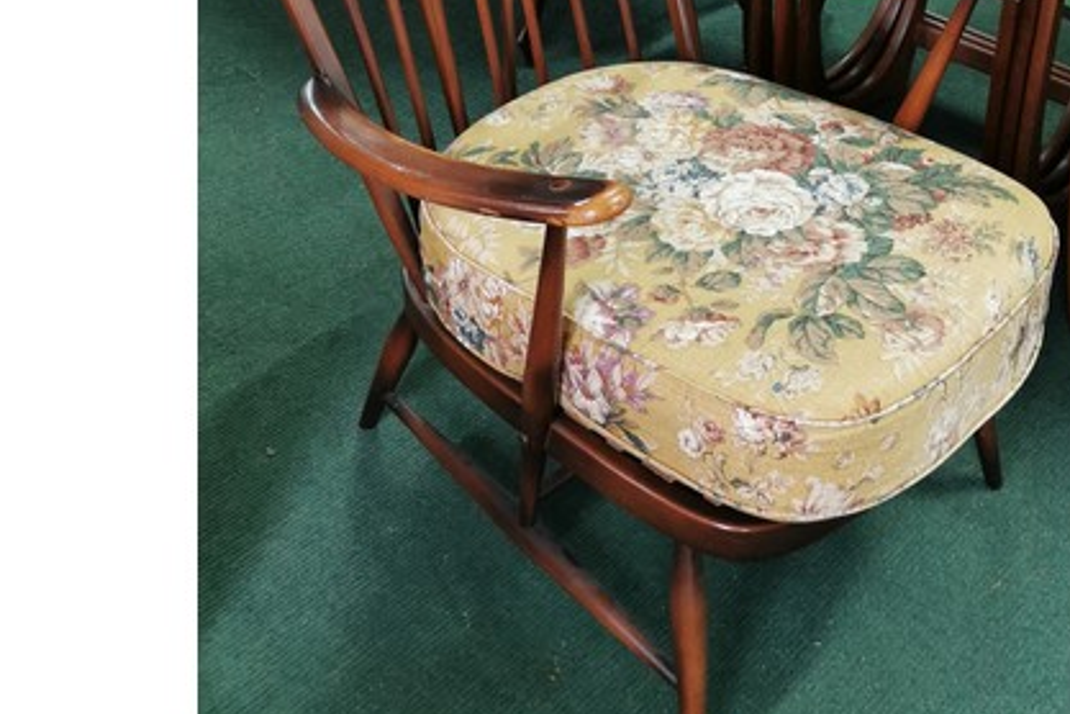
- What depth does the camera see the floral cushion at (755, 286) at? Reply in plain English.
- By my estimate, the floral cushion at (755, 286) is 5.8 ft from the camera.
- quick q: the wooden armchair under 12 ft from the cam?
- Yes.
- I'd like to know the distance between the floral cushion at (755, 286) and the wooden armchair at (609, 150). Reply in plain English.
- The distance from the floral cushion at (755, 286) to the wooden armchair at (609, 150) is 0.8 ft.
- How far away does the spot at pixel (594, 648) sit from the point where this was shot? Reply in plain English.
- Relative to the camera, the spot at pixel (594, 648) sits at a depth of 6.6 ft.
- Distance, the spot at pixel (594, 648) to the spot at pixel (768, 643)? Reply in plain English.
- The Euclidean distance from the spot at pixel (594, 648) to the spot at pixel (768, 643) measures 0.5 ft.
